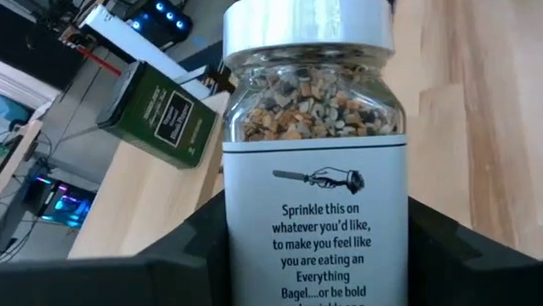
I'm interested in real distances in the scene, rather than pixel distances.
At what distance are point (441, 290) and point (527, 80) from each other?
31.1cm

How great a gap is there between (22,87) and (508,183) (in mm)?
5508

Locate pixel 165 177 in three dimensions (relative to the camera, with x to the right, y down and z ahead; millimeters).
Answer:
(-99, 23, 304)

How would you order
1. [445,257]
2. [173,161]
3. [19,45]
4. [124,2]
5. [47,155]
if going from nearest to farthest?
[445,257] → [173,161] → [47,155] → [124,2] → [19,45]

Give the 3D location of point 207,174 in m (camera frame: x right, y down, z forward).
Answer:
(-0.053, 0.018, 0.268)

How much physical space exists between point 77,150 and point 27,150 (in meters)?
1.635

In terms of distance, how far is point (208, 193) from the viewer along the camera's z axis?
10.43 inches

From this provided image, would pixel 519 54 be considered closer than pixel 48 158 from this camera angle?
Yes

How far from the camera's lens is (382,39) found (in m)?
0.066

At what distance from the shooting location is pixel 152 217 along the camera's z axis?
0.286 m

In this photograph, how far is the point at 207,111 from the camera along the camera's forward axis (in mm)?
286

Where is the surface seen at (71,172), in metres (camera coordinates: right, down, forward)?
(-1.454, 0.142, 2.385)

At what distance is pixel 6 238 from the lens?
2.172 m

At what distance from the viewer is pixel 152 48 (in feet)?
5.898

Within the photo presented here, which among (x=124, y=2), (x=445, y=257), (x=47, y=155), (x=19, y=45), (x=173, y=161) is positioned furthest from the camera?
(x=19, y=45)

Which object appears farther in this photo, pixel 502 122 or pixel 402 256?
pixel 502 122

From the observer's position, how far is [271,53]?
65 mm

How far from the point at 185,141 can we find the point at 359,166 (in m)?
0.223

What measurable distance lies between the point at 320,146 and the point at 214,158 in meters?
0.221

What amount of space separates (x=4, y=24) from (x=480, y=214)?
5050mm

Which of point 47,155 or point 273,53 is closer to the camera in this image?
point 273,53

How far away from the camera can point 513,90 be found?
0.921 feet

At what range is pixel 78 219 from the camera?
223.3 centimetres
